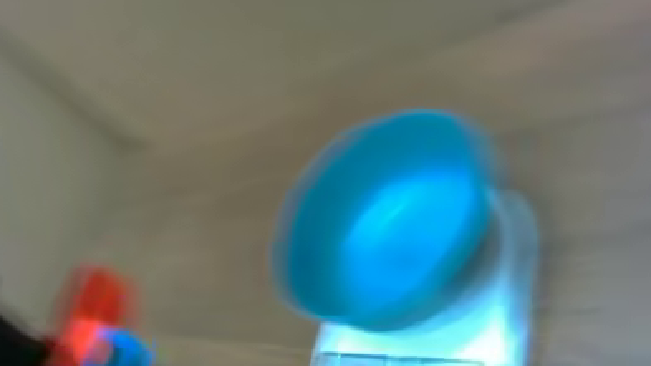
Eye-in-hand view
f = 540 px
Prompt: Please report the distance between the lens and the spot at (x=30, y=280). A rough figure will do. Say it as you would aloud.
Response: ninety-three centimetres

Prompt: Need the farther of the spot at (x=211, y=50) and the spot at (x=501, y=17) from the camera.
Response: the spot at (x=211, y=50)

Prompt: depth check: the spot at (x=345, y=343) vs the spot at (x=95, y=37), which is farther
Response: the spot at (x=95, y=37)

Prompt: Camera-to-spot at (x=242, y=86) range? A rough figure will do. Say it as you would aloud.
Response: eighty centimetres

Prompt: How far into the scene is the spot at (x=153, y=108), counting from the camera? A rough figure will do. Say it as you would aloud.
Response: ninety-two centimetres

